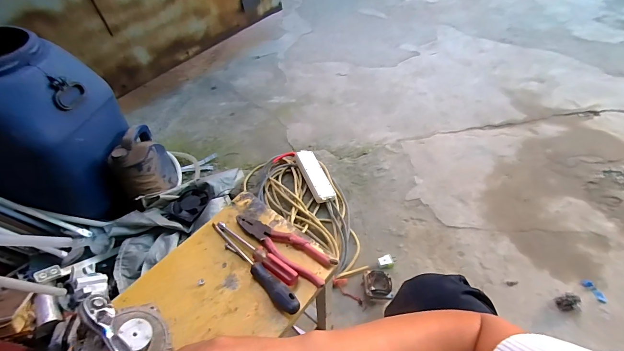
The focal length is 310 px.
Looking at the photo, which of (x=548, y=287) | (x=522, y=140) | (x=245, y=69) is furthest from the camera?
(x=245, y=69)

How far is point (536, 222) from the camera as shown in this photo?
1.006 meters

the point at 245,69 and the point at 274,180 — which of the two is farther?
the point at 245,69

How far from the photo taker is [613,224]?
1012 mm

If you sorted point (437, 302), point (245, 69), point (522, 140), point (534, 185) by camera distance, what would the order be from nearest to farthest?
1. point (437, 302)
2. point (534, 185)
3. point (522, 140)
4. point (245, 69)

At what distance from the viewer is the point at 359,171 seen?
1201 mm

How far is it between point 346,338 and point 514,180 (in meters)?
1.149

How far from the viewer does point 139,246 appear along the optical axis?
0.937 meters

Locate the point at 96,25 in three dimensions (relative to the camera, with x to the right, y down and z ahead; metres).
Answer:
(-0.799, -0.555, 1.151)

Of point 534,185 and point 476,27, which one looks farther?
point 476,27

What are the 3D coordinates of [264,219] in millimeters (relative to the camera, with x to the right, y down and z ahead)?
(-86, 80, 568)

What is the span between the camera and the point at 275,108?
1536mm

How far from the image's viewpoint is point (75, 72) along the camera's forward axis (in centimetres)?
84.6

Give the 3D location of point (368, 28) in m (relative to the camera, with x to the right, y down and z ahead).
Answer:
(0.358, -0.938, 1.976)

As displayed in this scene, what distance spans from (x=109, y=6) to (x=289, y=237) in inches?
47.69

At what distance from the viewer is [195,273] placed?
50.5 cm

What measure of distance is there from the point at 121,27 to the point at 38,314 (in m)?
1.036

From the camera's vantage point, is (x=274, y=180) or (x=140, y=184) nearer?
(x=140, y=184)

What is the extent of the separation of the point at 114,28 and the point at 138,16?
0.363 feet

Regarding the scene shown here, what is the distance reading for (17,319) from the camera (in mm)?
725

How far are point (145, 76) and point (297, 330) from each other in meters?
1.235

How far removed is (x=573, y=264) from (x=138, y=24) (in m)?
1.773

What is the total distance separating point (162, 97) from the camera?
58.31 inches
